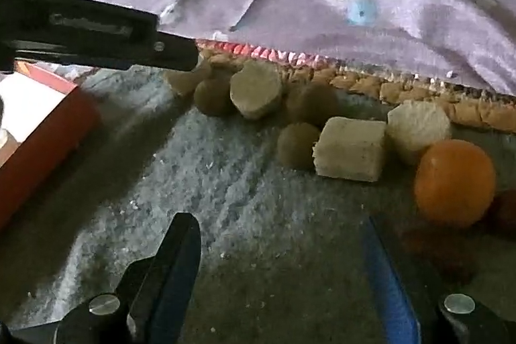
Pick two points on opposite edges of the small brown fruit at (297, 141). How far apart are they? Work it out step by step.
Actual span ≈ 2.1 cm
Edge pixels: (293, 168), (301, 122)
Span in pixels = √((301 - 293)² + (168 - 122)²) = 47 px
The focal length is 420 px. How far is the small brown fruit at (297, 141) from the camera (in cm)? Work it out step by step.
Distance = focal length × actual span / span in pixels = 420 × 2.1 / 47 = 18.8 cm
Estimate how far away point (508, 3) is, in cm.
24.8
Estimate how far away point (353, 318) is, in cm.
14.4
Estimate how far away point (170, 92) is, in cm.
26.0
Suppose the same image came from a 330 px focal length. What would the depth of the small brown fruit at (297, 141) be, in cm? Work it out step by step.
Distance = focal length × actual span / span in pixels = 330 × 2.1 / 47 = 14.7 cm
